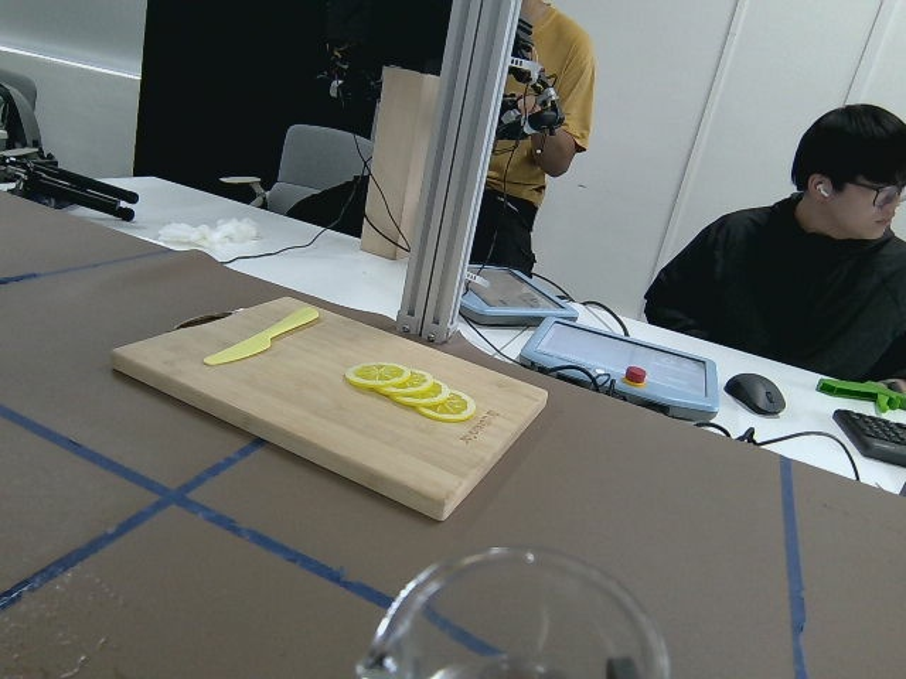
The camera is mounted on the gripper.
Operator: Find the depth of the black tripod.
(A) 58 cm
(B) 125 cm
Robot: B
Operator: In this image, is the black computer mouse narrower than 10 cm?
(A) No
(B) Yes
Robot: B
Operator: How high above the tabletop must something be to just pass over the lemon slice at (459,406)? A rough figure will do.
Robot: 2 cm
